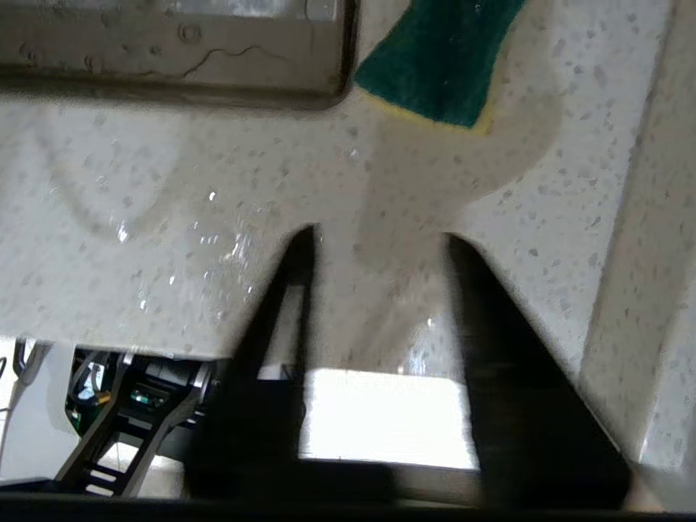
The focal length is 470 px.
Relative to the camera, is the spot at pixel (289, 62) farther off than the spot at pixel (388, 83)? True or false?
True.
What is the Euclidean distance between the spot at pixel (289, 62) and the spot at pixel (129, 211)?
0.088 meters.
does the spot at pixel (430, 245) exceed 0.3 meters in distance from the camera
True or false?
False.
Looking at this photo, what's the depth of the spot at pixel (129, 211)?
0.188 meters.
